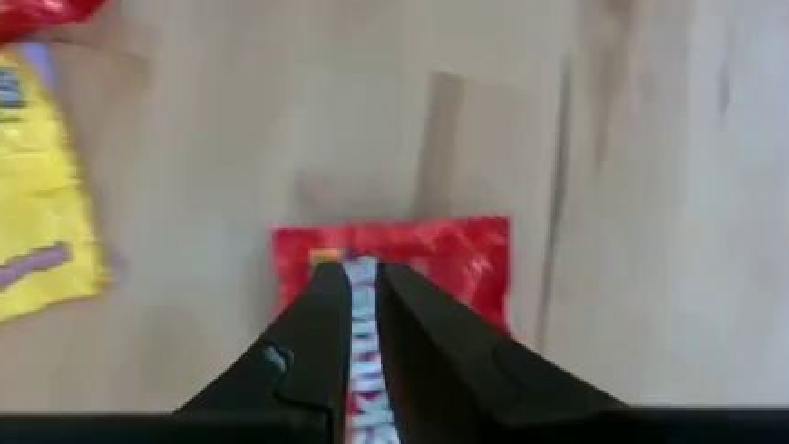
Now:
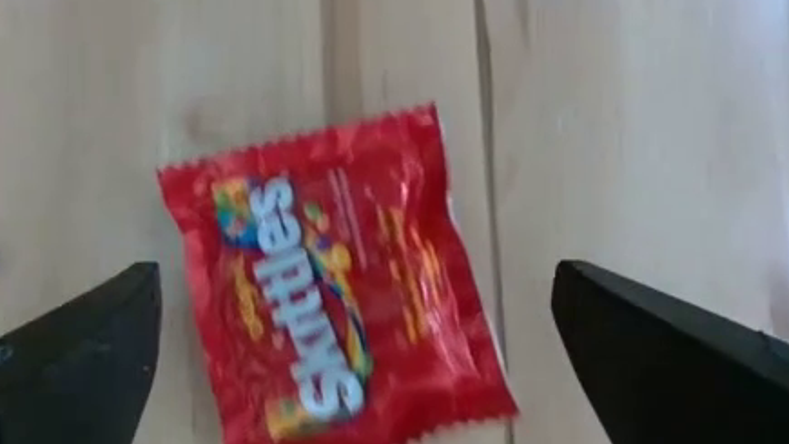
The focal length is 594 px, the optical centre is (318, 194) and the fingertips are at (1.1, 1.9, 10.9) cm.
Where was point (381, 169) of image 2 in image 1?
[456, 264]
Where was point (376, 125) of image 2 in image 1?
[458, 227]
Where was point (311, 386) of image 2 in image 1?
[364, 436]
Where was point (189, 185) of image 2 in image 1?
[295, 248]
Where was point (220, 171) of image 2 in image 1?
[322, 241]
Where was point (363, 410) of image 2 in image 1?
out of view
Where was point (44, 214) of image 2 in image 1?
[167, 246]
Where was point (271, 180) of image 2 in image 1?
[363, 256]
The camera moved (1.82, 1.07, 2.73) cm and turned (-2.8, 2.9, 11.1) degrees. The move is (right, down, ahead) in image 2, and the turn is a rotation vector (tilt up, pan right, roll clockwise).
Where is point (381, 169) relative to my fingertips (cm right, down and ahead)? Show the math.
Same point in image 1: (456, 264)
Lens distortion: small
Corrected for the turn = (456, 264) rotated by (2.8, -2.9, -11.1) degrees = (432, 210)
Parallax in x = 432 − 381 = 51 px
Pixels from centre = 432 − 318 = 114 px
Depth = (focal length × move right − pixels from centre × move ahead) / parallax = (594 × 1.82 − 114 × 2.73) / 51 = (1081.08 − 311.22) / 51 = 769.86 / 51 = 15.1 cm
Right of the camera = (x − centre x) × depth / focal length = (381 − 318) × 15.1 / 594 = 1.6 cm
Down from the camera = (y − centre y) × depth / focal length = (169 − 194) × 15.1 / 594 = -0.6 cm
Offset = (right, down, depth) − fingertips = (1.6, -0.6, 15.1) − (1.1, 1.9, 10.9) = (0.5, -2.5, 4.2) cm
Between the fingers? no
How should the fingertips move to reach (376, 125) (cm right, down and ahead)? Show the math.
Same point in image 1: (458, 227)
Lens distortion: small
Corrected for the turn = (458, 227) rotated by (2.8, -2.9, -11.1) degrees = (428, 174)
Parallax in x = 428 − 376 = 52 px
Pixels from centre = 428 − 318 = 110 px
Depth = (focal length × move right − pixels from centre × move ahead) / parallax = (594 × 1.82 − 110 × 2.73) / 52 = (1081.08 − 300.3) / 52 = 780.78 / 52 = 15.0 cm
Right of the camera = (x − centre x) × depth / focal length = (376 − 318) × 15.0 / 594 = 1.5 cm
Down from the camera = (y − centre y) × depth / focal length = (125 − 194) × 15.0 / 594 = -1.7 cm
Offset = (right, down, depth) − fingertips = (1.5, -1.7, 15.0) − (1.1, 1.9, 10.9) = (0.4, -3.6, 4.1) cm
Between the fingers? no
